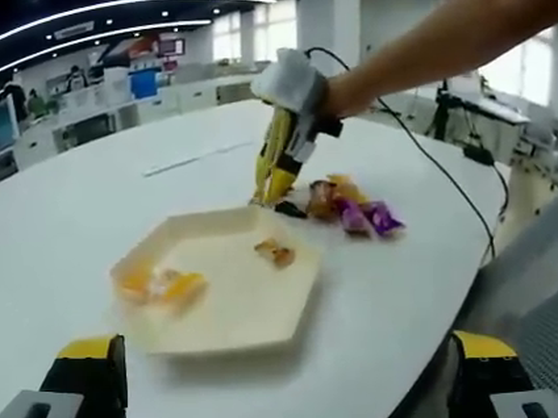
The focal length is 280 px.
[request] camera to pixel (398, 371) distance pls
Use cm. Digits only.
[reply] 18.4
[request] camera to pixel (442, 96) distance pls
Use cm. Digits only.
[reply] 73.8
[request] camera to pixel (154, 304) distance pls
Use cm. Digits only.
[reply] 24.4
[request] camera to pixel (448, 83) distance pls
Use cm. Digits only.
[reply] 74.0
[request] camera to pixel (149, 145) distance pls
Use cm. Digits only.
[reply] 75.6
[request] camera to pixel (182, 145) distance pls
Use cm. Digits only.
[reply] 72.0
